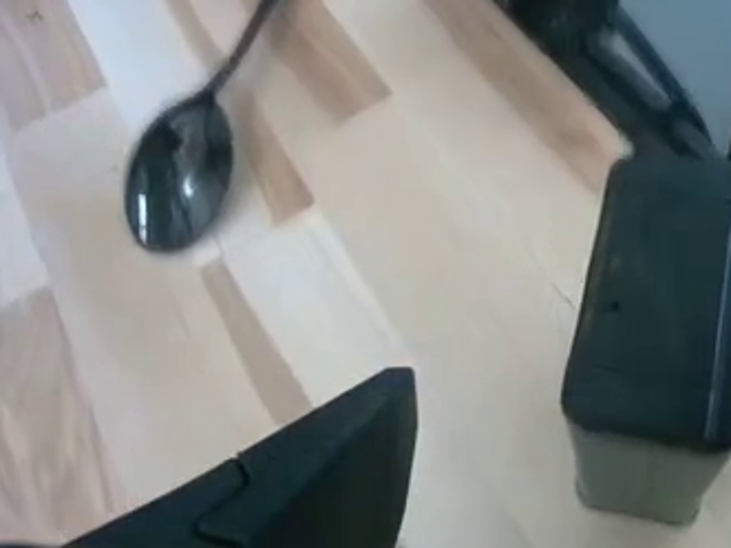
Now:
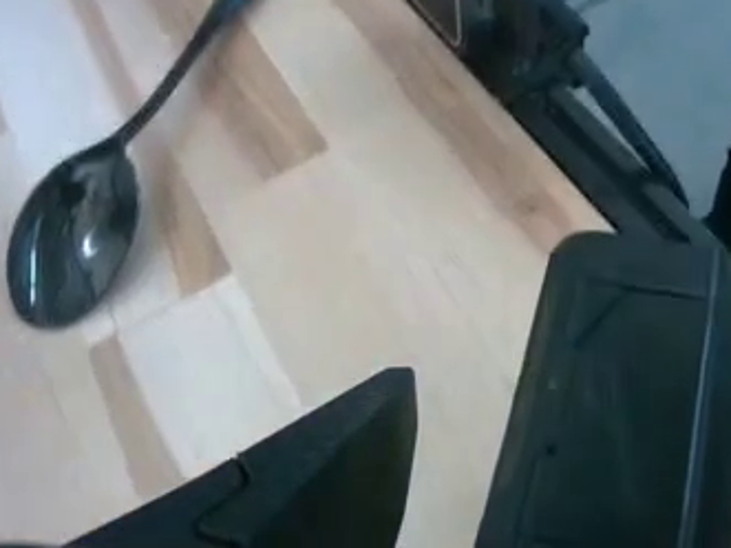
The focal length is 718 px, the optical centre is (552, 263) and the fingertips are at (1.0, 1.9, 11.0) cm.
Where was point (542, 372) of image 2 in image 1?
[607, 253]
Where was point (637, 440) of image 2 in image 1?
[679, 303]
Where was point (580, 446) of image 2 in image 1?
[636, 305]
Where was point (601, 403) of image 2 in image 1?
[651, 277]
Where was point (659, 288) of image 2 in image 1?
[693, 197]
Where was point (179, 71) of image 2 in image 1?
[253, 30]
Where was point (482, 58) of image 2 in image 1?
[523, 8]
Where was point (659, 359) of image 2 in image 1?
[695, 246]
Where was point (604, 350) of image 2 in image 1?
[651, 241]
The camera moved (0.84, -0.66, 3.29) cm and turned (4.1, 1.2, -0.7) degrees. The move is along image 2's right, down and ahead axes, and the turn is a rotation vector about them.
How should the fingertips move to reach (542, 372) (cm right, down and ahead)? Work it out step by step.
Same point in image 1: (607, 253)
Lens distortion: small
Corrected for the turn = (607, 253) rotated by (-4.1, -1.2, 0.7) degrees = (592, 305)
Parallax in y = 305 − 372 = -67 px
Pixels from centre = 305 − 263 = 42 px
Depth = (focal length × move down − pixels from centre × move ahead) / parallax = (718 × (-0.66) − 42 × 3.29) / (-67) = (-473.88 − 138.18) / (-67) = -612.06 / (-67) = 9.1 cm
Right of the camera = (x − centre x) × depth / focal length = (542 − 552) × 9.1 / 718 = -0.1 cm
Down from the camera = (y − centre y) × depth / focal length = (372 − 263) × 9.1 / 718 = 1.4 cm
Offset = (right, down, depth) − fingertips = (-0.1, 1.4, 9.1) − (1.0, 1.9, 11.0) = (-1.1, -0.5, -1.9) cm
If I closed now, would that point be between the fingertips? maybe
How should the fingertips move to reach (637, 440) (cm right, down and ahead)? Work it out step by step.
Same point in image 1: (679, 303)
Lens distortion: small
Corrected for the turn = (679, 303) rotated by (-4.1, -1.2, 0.7) degrees = (664, 356)
Parallax in y = 356 − 440 = -84 px
Pixels from centre = 356 − 263 = 93 px
Depth = (focal length × move down − pixels from centre × move ahead) / parallax = (718 × (-0.66) − 93 × 3.29) / (-84) = (-473.88 − 305.97) / (-84) = -779.85 / (-84) = 9.3 cm
Right of the camera = (x − centre x) × depth / focal length = (637 − 552) × 9.3 / 718 = 1.1 cm
Down from the camera = (y − centre y) × depth / focal length = (440 − 263) × 9.3 / 718 = 2.3 cm
Offset = (right, down, depth) − fingertips = (1.1, 2.3, 9.3) − (1.0, 1.9, 11.0) = (0.1, 0.4, -1.7) cm
If I closed now, would that point be between the fingertips? yes
